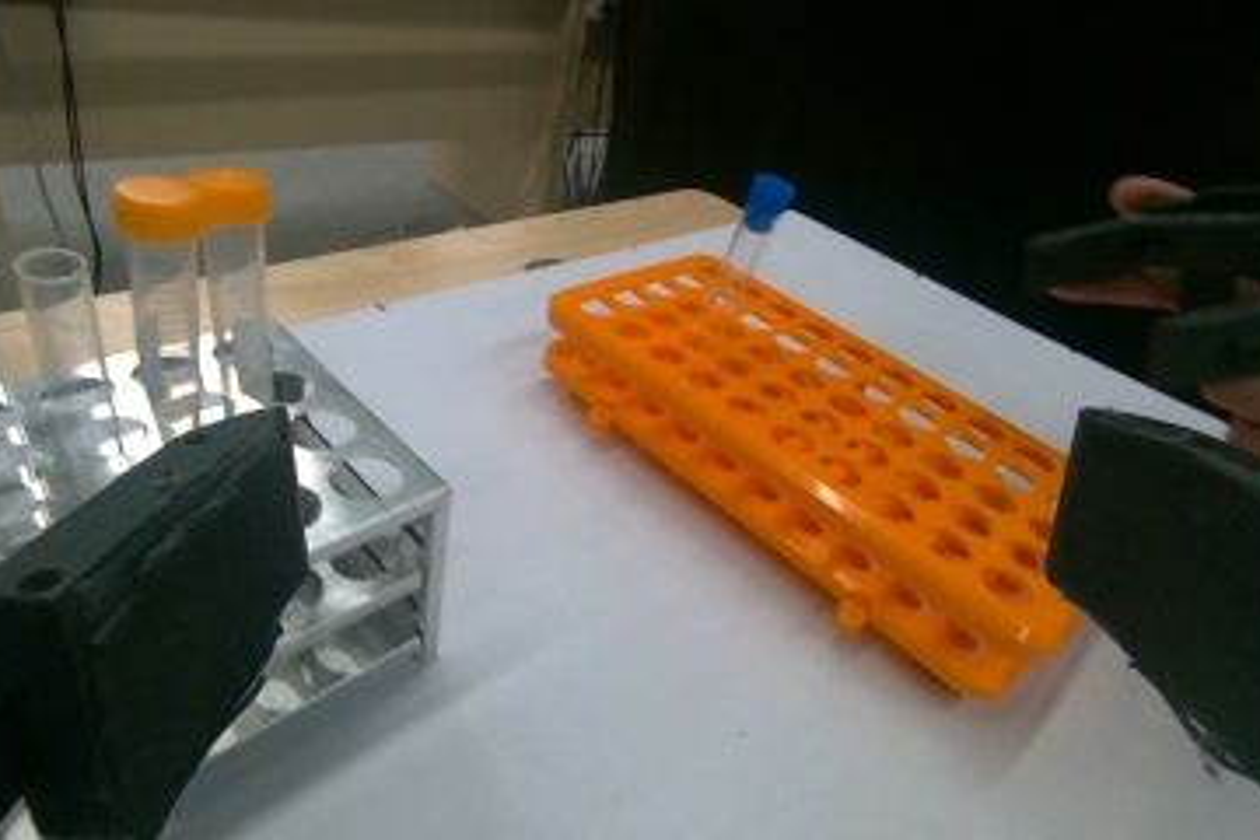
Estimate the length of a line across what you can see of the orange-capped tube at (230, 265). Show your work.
Real span: about 5.7 cm
Edge pixels: (229, 169), (232, 365)
Apparent span = sqrt((232 - 229)^2 + (365 - 169)^2) = 196 px
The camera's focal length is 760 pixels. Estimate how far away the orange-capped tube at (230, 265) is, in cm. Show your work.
Depth = focal length * real span / apparent span = 760 * 5.7 / 196 = 22.1 cm
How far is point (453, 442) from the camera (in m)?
0.336
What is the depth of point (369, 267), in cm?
49.3
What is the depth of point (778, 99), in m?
1.352
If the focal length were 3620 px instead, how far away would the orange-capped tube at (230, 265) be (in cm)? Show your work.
Depth = focal length * real span / apparent span = 3620 * 5.7 / 196 = 105.3 cm
